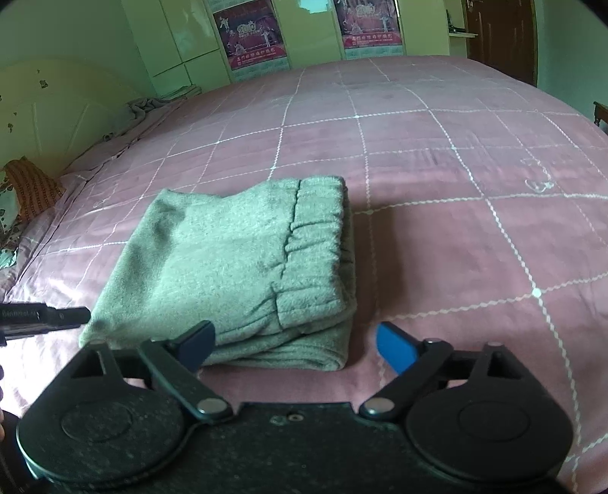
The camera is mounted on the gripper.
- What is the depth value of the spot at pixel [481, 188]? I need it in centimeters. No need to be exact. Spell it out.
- thirty-one centimetres
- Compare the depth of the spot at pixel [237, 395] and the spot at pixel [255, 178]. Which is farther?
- the spot at pixel [255, 178]
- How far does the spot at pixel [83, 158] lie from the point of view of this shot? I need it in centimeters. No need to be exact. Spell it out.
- eighty-seven centimetres
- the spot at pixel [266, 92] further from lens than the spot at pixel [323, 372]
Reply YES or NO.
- YES
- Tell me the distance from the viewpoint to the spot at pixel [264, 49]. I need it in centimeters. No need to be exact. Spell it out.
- one hundred fifty-two centimetres
